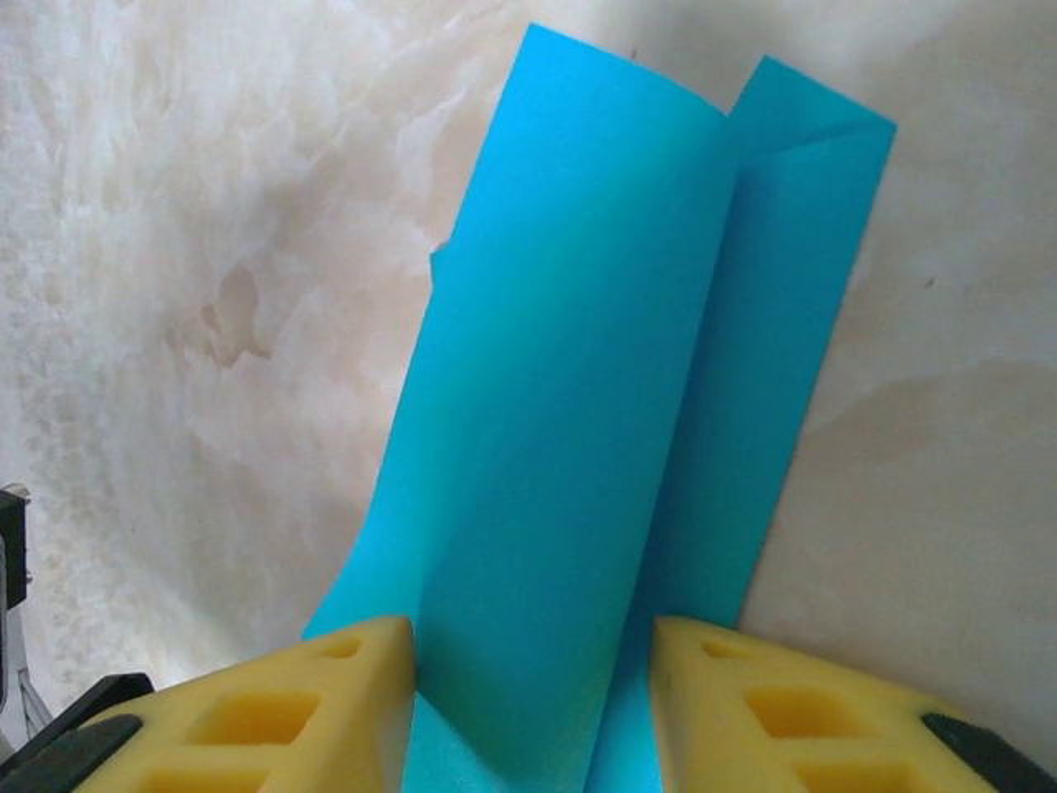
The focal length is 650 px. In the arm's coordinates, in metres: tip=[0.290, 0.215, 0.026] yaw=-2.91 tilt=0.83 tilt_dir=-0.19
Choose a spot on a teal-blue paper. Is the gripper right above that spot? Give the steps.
Teal-blue paper: at (816, 147)
Where the gripper would land: (533, 649)
Error right in the image: about 0.030 m
Error up in the image: about 0.067 m
Image right, in the arm's axes = (cos(yaw), sin(yaw)) = (cos(-2.91), sin(-2.91)) = (-0.973, -0.230)
Image up, in the arm's axes = (-sin(yaw), cos(yaw)) = (0.230, -0.973)
Move = error right * image right + error up * image up = 0.030 * (-0.973, -0.230) + 0.067 * (0.230, -0.973) = (-0.014, -0.072) m
New position = tip + move = (0.290, 0.215) + (-0.014, -0.072) = (0.276, 0.143) m
Length of the move = sqrt((-0.014)^2 + (-0.072)^2) = 0.073 m
Lined up (within 0.02 m)? 0.073 >= 0.02, so no
